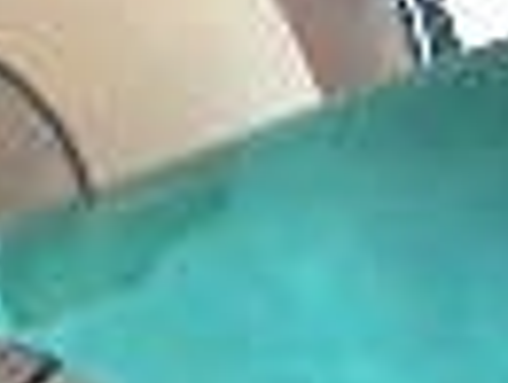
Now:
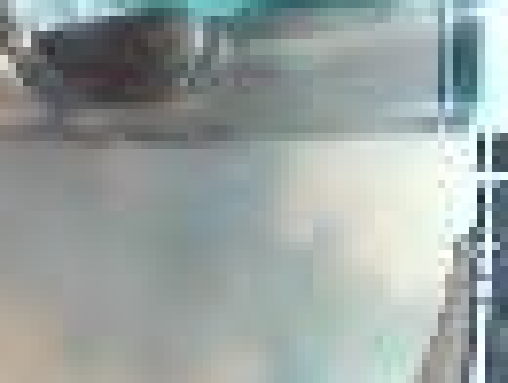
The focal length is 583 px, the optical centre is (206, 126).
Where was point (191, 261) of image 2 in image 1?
out of view
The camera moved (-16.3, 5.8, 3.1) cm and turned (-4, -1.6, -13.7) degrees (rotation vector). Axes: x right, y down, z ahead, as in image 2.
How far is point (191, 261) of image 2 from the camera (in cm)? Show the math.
Match in image 1: out of view, so can't triangulate
Estimated depth ≈ 37.6 cm
